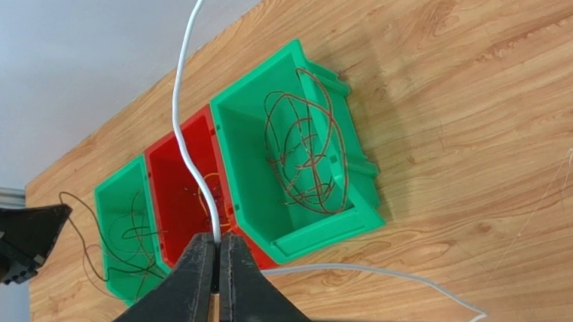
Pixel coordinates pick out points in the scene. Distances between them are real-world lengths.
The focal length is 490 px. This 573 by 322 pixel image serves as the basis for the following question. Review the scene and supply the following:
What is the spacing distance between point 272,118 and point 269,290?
0.46 m

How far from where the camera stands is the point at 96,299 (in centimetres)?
73.5

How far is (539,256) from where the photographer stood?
0.38 metres

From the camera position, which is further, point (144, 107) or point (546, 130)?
point (144, 107)

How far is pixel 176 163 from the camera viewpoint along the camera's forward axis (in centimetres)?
59.6

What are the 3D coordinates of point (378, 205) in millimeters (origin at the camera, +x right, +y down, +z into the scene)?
(82, 41, 459)

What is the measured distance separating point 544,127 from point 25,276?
1.562ft

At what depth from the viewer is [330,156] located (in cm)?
41.5

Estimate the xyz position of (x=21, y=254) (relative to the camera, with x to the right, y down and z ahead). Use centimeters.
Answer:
(-25.6, 9.0, 43.4)

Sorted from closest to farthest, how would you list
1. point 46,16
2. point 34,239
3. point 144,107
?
point 34,239 < point 46,16 < point 144,107

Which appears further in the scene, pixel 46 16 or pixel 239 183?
pixel 46 16

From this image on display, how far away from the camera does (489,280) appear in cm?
40.2

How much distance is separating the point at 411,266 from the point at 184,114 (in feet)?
1.23

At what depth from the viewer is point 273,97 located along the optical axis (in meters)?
0.52

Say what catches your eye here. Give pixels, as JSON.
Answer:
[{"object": "red bin", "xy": [193, 185]}, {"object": "whitish cable", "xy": [178, 77]}]

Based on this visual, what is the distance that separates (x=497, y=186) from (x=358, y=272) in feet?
0.47

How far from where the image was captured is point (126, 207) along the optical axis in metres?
0.65

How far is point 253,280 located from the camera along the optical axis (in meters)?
0.10
